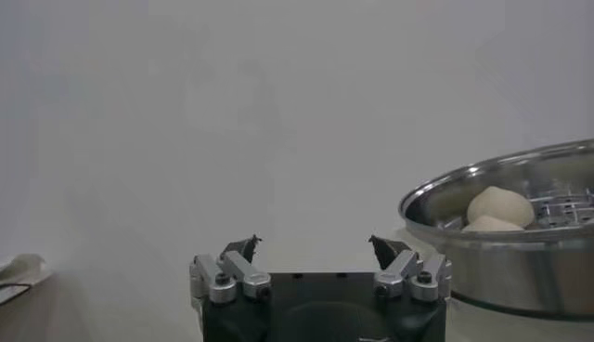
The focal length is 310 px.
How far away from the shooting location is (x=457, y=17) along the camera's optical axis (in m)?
0.649

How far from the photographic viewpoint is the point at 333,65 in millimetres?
634

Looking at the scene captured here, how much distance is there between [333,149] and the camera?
65.1 centimetres

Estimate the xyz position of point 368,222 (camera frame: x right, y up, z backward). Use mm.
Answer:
(156, -111, -677)

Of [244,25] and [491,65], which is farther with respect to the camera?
[491,65]

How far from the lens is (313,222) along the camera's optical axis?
0.664 metres

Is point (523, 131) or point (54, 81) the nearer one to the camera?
point (54, 81)

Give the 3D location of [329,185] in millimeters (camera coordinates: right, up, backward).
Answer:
(68, -28, -659)

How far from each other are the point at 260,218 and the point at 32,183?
44.9cm

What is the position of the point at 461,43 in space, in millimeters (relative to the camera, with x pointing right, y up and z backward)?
(355, 279, -657)

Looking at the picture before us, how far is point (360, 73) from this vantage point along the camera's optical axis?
2.105ft

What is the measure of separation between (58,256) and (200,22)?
1.805ft

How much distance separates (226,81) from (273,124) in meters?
0.127

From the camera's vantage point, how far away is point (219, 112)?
0.620m

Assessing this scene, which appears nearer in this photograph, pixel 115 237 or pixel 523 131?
pixel 115 237

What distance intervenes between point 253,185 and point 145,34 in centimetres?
36.3

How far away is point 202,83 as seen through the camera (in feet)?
2.003

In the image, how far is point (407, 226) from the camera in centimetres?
33.4

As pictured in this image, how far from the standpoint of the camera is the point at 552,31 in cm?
67.5

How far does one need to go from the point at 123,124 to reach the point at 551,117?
0.935 metres

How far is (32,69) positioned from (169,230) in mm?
397
